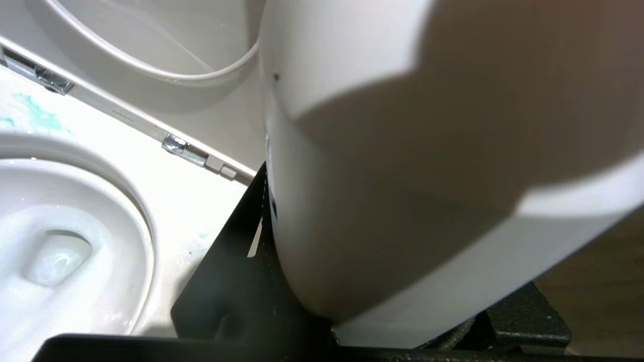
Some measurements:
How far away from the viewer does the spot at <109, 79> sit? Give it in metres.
~0.347 meters.
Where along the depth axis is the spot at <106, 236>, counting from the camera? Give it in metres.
~0.449 meters.
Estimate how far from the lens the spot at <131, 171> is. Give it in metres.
~0.395 meters.
